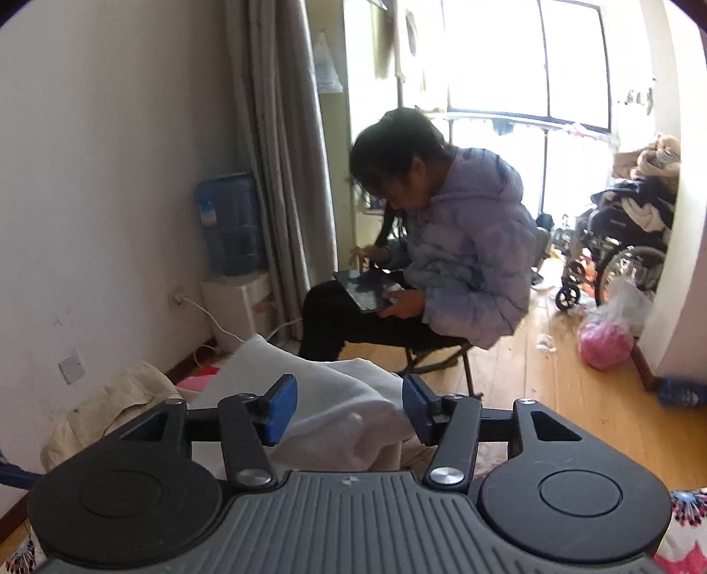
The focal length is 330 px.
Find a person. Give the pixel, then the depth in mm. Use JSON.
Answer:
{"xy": [464, 247], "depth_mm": 745}

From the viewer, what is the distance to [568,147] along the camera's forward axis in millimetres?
1942

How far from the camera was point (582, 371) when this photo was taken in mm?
1112

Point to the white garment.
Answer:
(317, 398)

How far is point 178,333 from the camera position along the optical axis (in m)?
1.187

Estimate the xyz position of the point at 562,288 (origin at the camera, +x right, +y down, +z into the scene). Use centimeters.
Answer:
(113.4, -6.6, 151.6)

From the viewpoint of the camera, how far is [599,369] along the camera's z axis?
3.597ft

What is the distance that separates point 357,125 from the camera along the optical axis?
1.371 m

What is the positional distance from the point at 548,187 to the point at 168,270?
2.620m

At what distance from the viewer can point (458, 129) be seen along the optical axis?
2340 millimetres

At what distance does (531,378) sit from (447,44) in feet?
8.327

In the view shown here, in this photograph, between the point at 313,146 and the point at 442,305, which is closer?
the point at 442,305

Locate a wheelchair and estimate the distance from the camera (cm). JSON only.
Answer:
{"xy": [619, 247], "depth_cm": 114.9}

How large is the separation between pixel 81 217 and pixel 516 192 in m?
1.227

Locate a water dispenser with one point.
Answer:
(230, 220)

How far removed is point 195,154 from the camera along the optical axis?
1087 millimetres

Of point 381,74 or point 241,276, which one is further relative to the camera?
point 381,74

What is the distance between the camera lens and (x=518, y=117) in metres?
2.053

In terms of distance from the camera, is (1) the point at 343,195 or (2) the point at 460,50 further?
(2) the point at 460,50

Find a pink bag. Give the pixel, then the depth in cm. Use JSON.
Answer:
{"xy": [603, 341], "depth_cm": 107.7}

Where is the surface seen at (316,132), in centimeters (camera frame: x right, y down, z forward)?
(-13.2, -61.3, 107.5)

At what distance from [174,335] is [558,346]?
165.9cm
